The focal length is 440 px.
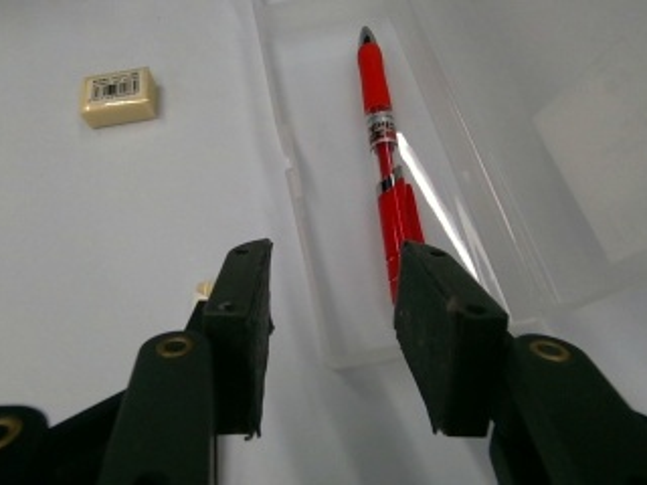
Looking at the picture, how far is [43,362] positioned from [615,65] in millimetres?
207

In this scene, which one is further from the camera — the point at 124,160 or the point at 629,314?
the point at 124,160

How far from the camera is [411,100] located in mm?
202

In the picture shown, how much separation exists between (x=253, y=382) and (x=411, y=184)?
4.99 inches

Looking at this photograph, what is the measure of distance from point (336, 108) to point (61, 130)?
0.436ft

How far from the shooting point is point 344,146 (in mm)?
193

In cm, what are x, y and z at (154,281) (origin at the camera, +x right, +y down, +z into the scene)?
(-6.6, 1.5, 16.8)

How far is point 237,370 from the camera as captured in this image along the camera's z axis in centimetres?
7.5

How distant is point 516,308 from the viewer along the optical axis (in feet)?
0.524

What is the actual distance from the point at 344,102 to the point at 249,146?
0.049 m

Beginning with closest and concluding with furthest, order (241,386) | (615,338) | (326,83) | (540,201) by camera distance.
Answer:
(241,386) → (615,338) → (540,201) → (326,83)

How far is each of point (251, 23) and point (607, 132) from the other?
0.177m

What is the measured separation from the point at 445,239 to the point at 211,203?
0.314ft

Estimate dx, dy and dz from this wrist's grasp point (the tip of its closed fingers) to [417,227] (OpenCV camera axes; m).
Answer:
(0.034, -0.012, 0.052)

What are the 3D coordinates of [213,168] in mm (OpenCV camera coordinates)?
(-48, -32, 190)

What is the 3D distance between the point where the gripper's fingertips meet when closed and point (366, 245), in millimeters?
61

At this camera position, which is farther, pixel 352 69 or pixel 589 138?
pixel 352 69

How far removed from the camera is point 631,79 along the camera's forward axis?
0.120m

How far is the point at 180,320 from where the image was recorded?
161 millimetres

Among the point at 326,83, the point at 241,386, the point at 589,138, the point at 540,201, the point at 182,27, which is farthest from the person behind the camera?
the point at 182,27

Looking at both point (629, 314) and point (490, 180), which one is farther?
point (490, 180)

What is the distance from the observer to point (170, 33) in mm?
229

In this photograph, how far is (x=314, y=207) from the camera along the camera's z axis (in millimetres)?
180

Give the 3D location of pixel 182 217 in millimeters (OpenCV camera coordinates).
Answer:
(-59, -11, 180)

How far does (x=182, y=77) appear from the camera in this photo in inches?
8.44

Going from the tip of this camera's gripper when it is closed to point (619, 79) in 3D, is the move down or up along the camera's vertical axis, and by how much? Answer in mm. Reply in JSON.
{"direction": "up", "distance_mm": 50}

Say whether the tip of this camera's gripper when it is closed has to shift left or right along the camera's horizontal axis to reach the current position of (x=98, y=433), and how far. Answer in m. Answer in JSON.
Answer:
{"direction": "left", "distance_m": 0.033}
